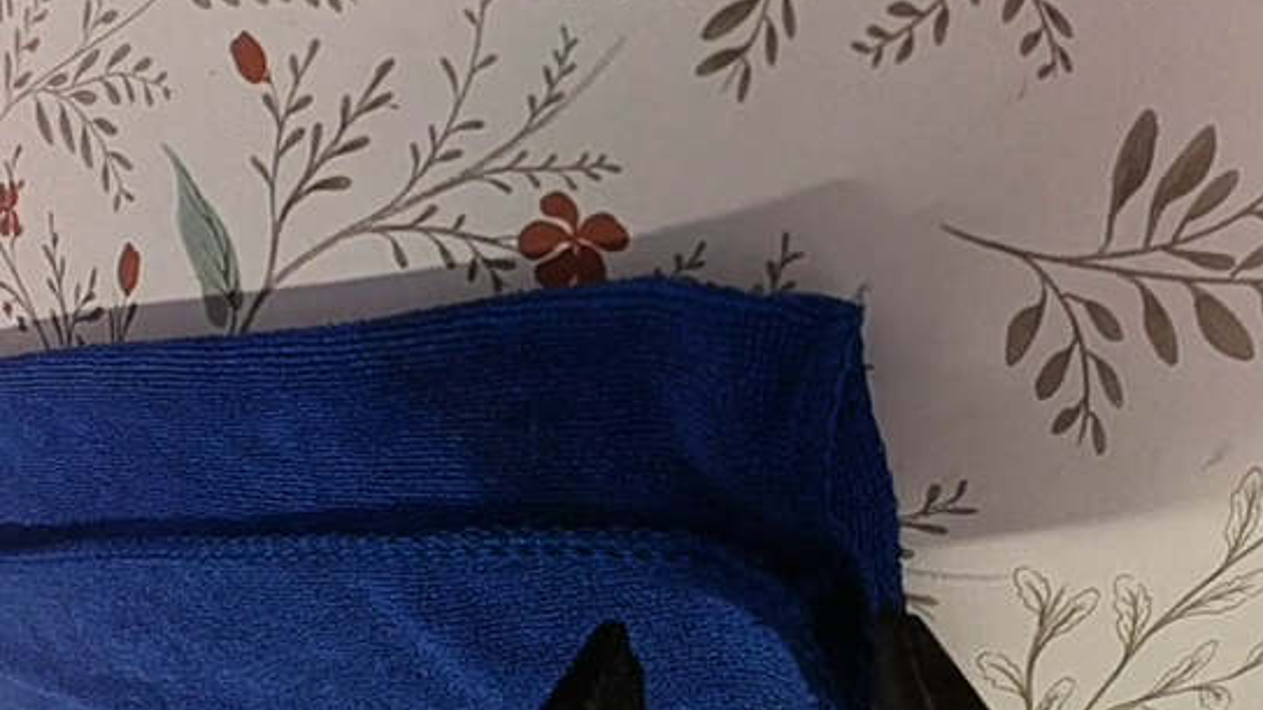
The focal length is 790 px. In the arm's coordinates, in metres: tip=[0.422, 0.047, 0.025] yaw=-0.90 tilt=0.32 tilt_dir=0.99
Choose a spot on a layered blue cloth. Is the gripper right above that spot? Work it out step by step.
Layered blue cloth: pixel (312, 559)
Going straight down, the gripper lands at: (765, 611)
Error right in the image ≈ -0.077 m
Error up in the image ≈ -0.002 m
Image right, in the arm's axes = (cos(yaw), sin(yaw)) = (cos(-0.90), sin(-0.90)) = (0.622, -0.783)
Image up, in the arm's axes = (-sin(yaw), cos(yaw)) = (0.783, 0.622)
Move = error right · image right + error up · image up = -0.077 · (0.622, -0.783) + (-0.002) · (0.783, 0.622) = (-0.049, 0.059) m
Target = tip + move = (0.422, 0.047) + (-0.049, 0.059) = (0.373, 0.106) m
Length of the move = √((-0.049)² + 0.059²) = 0.077 m
Lined up (within 0.02 m)? 0.077 ≥ 0.02, so no
